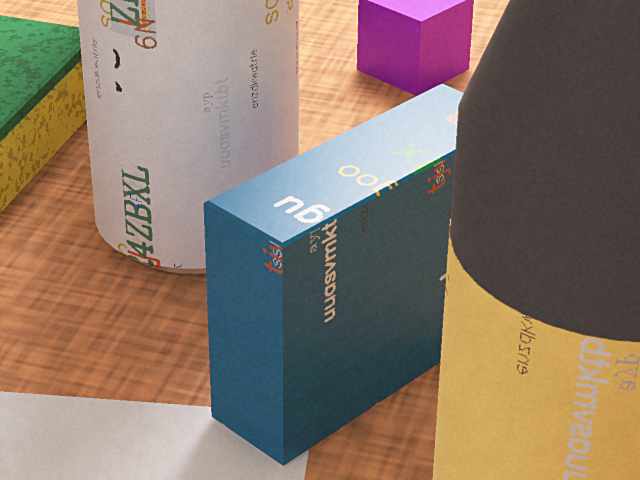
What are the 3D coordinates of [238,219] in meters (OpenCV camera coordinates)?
(-0.019, -0.005, 0.361)

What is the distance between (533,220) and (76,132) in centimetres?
31.5

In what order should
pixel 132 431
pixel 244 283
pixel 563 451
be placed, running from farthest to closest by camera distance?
pixel 132 431 → pixel 244 283 → pixel 563 451

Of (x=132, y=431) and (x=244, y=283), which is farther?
(x=132, y=431)

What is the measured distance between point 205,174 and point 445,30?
0.494 ft

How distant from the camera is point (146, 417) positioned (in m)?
0.405

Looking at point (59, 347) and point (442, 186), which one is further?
point (59, 347)

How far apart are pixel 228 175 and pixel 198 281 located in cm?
3.8

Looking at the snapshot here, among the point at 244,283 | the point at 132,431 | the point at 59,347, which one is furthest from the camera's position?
the point at 59,347

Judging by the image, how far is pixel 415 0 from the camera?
55.3 centimetres

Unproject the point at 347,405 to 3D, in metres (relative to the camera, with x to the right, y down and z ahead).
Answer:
(0.007, 0.043, 0.399)

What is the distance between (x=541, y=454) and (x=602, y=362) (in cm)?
2.4

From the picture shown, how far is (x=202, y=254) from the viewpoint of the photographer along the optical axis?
1.476 feet

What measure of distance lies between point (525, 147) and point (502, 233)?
0.052 feet

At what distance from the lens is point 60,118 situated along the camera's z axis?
0.514 m

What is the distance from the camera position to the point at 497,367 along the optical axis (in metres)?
0.260

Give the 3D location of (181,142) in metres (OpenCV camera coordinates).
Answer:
(-0.038, -0.027, 0.429)

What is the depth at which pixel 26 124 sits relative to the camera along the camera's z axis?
0.491 metres

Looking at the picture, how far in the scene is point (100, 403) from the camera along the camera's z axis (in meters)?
0.410

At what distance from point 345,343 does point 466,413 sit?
0.379 feet

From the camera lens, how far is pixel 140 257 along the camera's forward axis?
455 mm

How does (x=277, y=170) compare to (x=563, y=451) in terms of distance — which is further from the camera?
(x=277, y=170)

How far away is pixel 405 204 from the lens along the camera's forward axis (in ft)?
1.251
